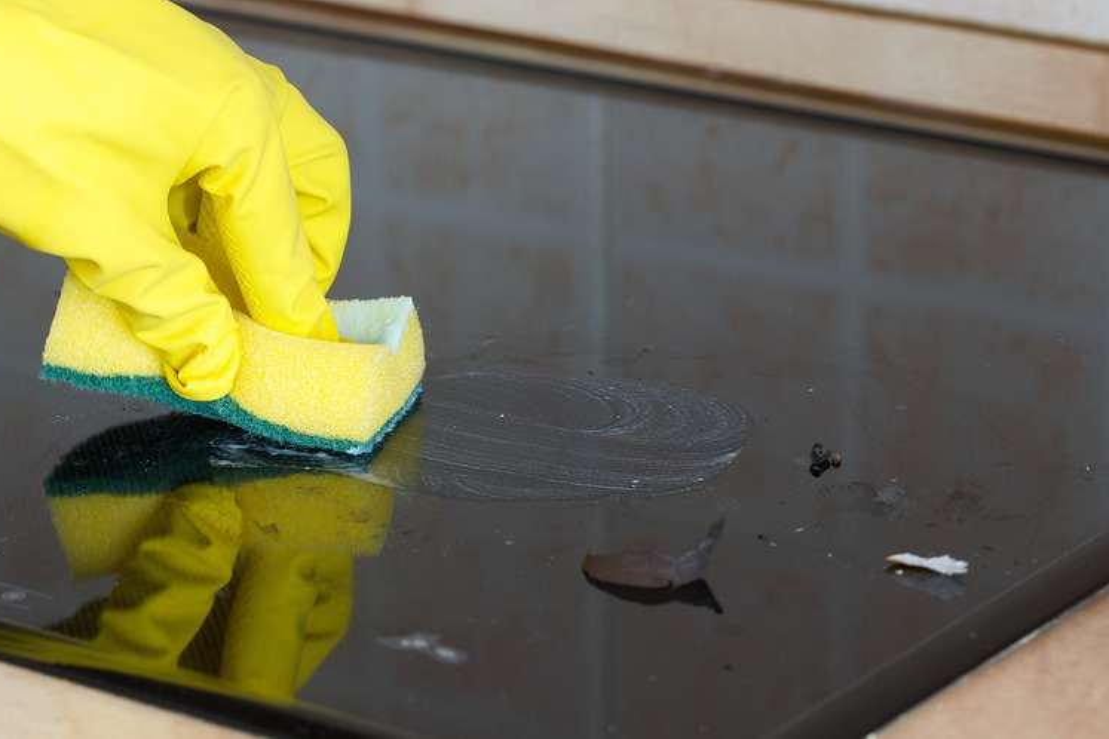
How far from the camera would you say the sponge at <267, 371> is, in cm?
57.0 centimetres
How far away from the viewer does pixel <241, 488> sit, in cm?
56.2 centimetres
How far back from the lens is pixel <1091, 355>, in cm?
62.8 centimetres
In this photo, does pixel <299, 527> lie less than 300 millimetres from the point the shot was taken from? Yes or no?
no
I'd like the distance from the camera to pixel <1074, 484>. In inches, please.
22.1 inches
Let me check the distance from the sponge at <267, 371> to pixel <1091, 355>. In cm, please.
23.2 centimetres
